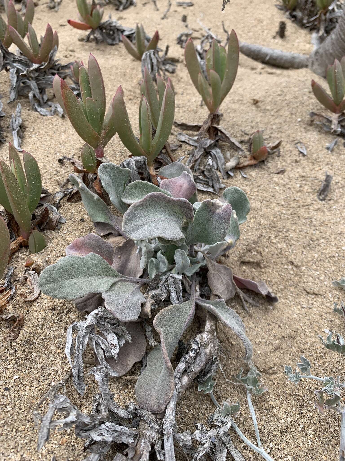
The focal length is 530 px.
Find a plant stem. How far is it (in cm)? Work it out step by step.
Position in the image: (253, 418)
Endpoints: (247, 390), (260, 447)
Span in the image = √((260 − 247)² + (447 − 390)²) = 58 px
True span ≈ 3.8 cm
Depth = focal length × true span ÷ span in the image = 530 × 3.8 ÷ 58 = 34.7 cm
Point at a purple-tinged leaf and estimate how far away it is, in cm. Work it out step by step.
Position in the image: (161, 356)
Endpoints: (147, 409), (180, 304)
Span in the image = √((180 − 147)² + (409 − 304)²) = 110 px
True span ≈ 7.0 cm
Depth = focal length × true span ÷ span in the image = 530 × 7.0 ÷ 110 = 33.7 cm
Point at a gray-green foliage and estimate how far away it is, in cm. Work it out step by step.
Position in the image: (162, 260)
Endpoints: (147, 182), (164, 409)
Span in the image = √((164 − 147)² + (409 − 182)²) = 228 px
True span ≈ 15.6 cm
Depth = focal length × true span ÷ span in the image = 530 × 15.6 ÷ 228 = 36.3 cm
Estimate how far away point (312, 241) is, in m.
0.46
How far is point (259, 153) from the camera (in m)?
0.52
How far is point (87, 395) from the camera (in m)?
0.34
